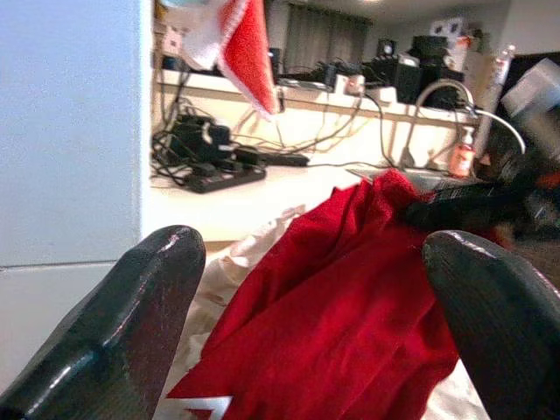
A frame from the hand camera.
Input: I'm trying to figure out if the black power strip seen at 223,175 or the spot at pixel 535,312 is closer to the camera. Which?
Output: The spot at pixel 535,312 is closer to the camera.
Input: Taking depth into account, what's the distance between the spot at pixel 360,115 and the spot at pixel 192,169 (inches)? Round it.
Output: About 24 inches, straight-line.
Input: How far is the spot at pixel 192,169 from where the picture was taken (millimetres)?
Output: That's 745 millimetres.
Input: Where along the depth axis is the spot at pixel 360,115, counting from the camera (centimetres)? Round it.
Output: 112 centimetres or so.
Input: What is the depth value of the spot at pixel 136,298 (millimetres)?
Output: The camera is 65 millimetres from the spot at pixel 136,298.
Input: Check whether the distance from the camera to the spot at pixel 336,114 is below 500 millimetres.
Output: no
